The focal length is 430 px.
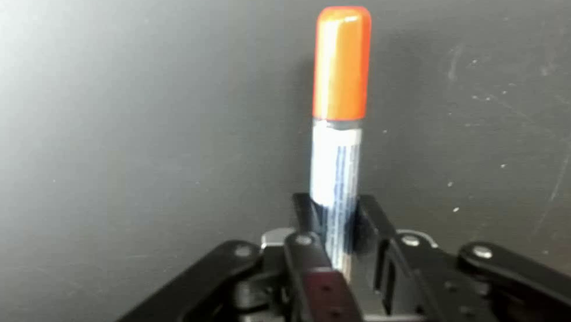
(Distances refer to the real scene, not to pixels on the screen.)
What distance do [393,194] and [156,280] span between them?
0.131 meters

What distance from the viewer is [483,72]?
0.193 meters

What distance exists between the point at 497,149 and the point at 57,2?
21.0cm

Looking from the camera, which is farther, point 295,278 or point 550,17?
point 550,17

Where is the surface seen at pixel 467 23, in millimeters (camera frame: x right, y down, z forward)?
(76, -58, 188)

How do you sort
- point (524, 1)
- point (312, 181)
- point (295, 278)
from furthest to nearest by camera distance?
point (524, 1) > point (312, 181) > point (295, 278)

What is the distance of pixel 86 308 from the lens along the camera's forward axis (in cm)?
22.8

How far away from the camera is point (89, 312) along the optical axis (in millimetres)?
229

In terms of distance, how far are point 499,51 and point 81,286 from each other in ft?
0.773

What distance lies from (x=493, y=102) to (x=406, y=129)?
0.038 meters

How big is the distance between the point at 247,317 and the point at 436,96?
0.131 metres

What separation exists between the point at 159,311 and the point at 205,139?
0.390 ft

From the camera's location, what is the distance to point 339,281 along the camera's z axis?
101 mm

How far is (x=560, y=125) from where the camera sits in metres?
0.198

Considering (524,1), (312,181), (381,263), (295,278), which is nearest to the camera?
(295,278)

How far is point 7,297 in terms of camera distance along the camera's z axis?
228 millimetres

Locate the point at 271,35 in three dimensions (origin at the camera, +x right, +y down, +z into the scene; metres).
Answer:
(-0.006, -0.055, 0.191)

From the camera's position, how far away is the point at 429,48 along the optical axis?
191 mm

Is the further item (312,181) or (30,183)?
(30,183)

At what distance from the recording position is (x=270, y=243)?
0.454ft

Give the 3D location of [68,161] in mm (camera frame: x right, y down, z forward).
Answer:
(-108, 0, 207)

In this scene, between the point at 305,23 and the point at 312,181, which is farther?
the point at 305,23

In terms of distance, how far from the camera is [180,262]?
0.220 m
